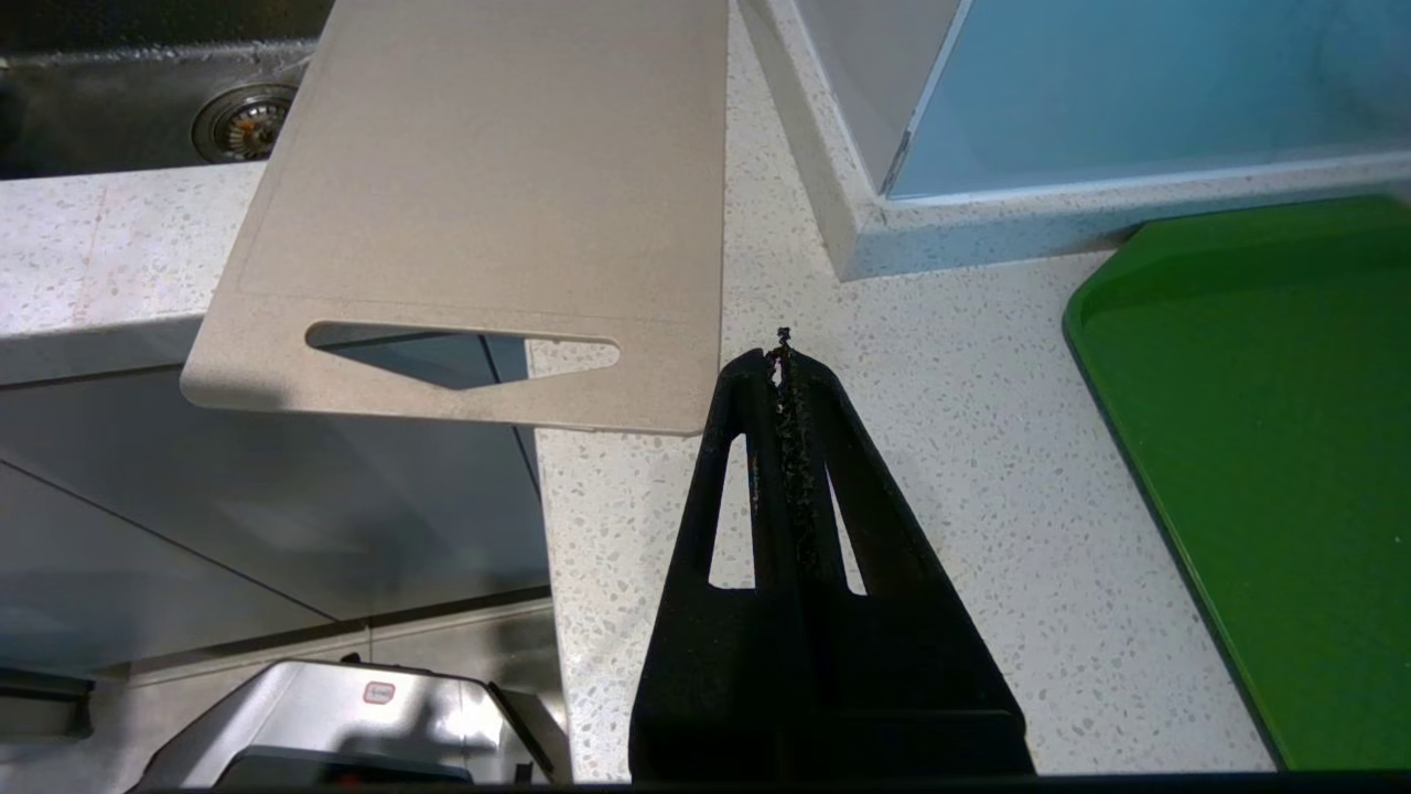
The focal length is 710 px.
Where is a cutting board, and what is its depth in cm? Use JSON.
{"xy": [492, 191], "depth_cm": 40.2}
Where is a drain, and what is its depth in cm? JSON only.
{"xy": [237, 125], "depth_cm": 67.5}
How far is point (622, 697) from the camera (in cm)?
29.2
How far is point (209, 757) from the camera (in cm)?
65.6
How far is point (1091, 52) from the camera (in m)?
0.32
